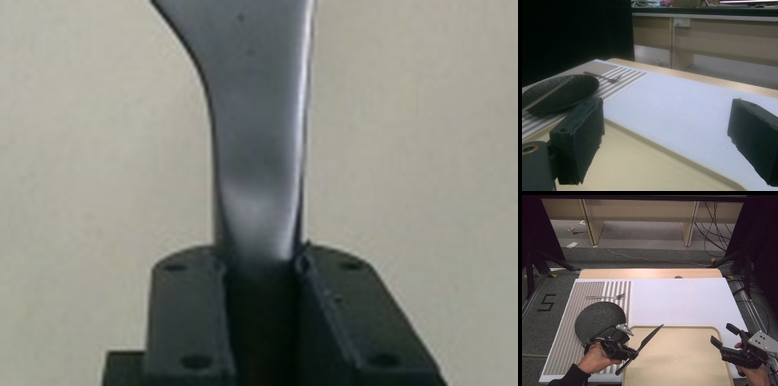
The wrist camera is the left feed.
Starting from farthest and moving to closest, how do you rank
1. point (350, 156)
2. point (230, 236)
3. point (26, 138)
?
point (350, 156), point (26, 138), point (230, 236)

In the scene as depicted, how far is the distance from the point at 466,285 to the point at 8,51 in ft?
0.459

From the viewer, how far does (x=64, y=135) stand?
192 millimetres

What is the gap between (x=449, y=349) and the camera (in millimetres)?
212

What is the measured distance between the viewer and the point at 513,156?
239 mm

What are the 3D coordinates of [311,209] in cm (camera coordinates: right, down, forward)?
(1.4, 0.5, 21.0)

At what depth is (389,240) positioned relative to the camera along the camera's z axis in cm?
21.5

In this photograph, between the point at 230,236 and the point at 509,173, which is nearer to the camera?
the point at 230,236

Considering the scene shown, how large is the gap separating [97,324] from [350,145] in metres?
0.088

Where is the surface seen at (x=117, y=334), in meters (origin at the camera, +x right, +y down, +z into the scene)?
(-0.034, 0.035, 0.182)

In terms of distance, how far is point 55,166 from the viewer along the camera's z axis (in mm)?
189

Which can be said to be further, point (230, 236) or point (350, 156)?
point (350, 156)

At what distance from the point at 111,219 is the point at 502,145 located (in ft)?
0.399

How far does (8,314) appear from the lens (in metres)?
0.174

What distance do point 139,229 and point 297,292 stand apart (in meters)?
0.104

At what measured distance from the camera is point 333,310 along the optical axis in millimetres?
84

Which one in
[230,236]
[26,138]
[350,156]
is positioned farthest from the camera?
[350,156]

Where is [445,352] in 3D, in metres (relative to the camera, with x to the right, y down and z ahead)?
(0.051, 0.044, 0.211)

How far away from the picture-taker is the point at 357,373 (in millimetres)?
73

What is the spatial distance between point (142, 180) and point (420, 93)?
0.294 ft

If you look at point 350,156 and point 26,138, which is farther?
point 350,156

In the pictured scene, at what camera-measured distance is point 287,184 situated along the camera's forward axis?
3.68 inches
